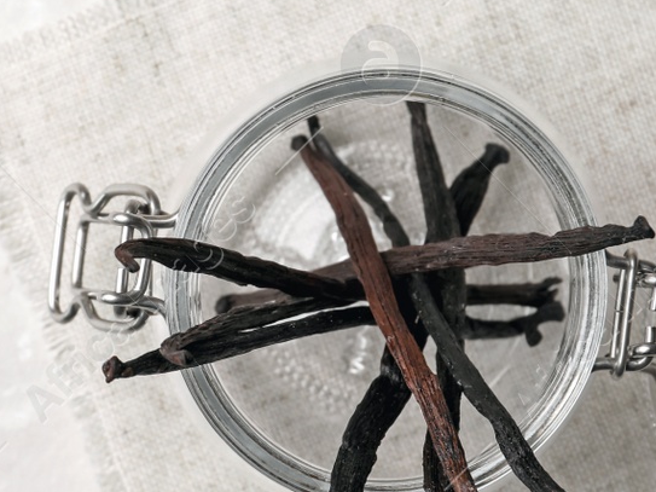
farther object (the vanilla bean seen at (392, 256) | the beige cloth seen at (620, 121)): beige cloth
max dimension of the vanilla bean seen at (392, 256) (inches): 4.5
estimated depth of the dried vanilla pod seen at (406, 326) (inches): 12.7
